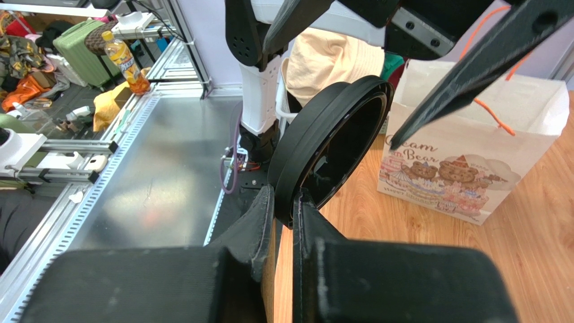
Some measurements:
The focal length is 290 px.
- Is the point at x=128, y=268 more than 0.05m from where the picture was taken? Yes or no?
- no
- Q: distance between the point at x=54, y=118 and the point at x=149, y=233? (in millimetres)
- 2371mm
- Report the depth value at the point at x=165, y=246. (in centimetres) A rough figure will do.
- 64cm
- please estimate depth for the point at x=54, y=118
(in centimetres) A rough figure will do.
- 236cm
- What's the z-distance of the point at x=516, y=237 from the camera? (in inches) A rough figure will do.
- 21in
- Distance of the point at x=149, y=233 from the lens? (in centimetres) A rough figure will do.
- 67cm
